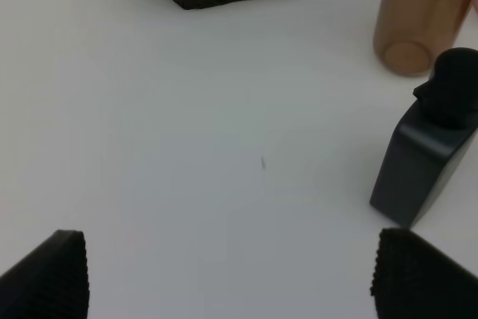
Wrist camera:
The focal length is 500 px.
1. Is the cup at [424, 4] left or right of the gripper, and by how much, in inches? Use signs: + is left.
-5.8
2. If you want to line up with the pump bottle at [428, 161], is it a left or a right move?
right
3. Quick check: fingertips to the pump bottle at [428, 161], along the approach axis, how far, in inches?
5.9
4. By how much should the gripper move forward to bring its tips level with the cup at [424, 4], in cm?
26.4
